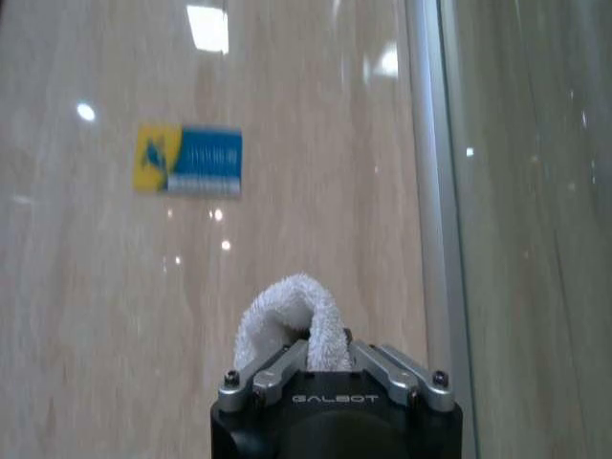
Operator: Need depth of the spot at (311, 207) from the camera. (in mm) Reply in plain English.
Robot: From where the picture was taken, the spot at (311, 207) is about 381 millimeters away.
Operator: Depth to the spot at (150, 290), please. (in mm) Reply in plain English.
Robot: From the viewpoint of this photo, the spot at (150, 290) is 334 millimeters away.
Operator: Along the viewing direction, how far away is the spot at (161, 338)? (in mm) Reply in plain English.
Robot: Looking through the camera, the spot at (161, 338) is about 327 millimeters away.
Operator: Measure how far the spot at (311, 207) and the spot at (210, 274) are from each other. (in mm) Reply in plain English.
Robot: Measured in 3D, the distance from the spot at (311, 207) to the spot at (210, 274) is 131 millimeters.
